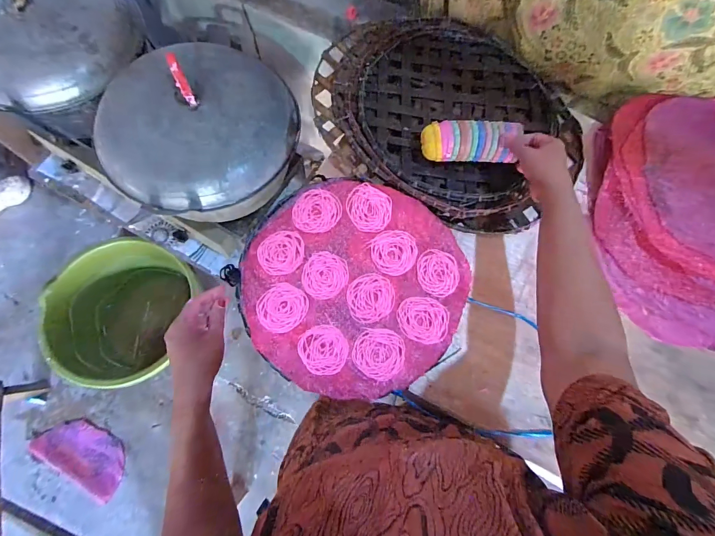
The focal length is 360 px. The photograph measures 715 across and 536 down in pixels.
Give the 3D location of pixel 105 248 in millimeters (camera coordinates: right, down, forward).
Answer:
(-973, -77, 1377)

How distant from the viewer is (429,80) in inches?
26.65

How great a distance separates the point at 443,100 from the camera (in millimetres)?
668

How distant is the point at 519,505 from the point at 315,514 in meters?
0.161

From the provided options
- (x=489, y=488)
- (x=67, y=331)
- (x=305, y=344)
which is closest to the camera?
(x=489, y=488)

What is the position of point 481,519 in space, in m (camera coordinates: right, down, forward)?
(0.092, 0.188, 0.265)

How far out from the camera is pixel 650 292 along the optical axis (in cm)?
62.3

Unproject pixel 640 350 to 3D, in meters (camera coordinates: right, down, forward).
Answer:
(0.477, 0.140, 0.601)

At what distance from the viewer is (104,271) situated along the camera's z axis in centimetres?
138.9

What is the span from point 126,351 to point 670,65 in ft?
6.011

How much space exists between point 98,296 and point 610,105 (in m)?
1.725

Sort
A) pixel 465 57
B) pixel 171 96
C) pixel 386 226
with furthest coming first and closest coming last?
pixel 171 96
pixel 465 57
pixel 386 226

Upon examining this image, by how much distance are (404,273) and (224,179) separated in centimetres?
47.2

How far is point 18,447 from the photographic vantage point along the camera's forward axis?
4.553 ft

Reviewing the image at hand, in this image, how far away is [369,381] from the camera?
53.8cm

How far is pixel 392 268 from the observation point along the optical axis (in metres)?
0.593

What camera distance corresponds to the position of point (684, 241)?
60.8 centimetres

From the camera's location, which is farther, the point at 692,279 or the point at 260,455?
the point at 260,455

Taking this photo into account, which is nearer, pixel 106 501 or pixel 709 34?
pixel 709 34

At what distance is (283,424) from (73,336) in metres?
0.826

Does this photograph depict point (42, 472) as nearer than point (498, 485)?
No

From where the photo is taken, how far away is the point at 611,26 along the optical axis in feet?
2.096

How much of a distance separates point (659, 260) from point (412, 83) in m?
0.542
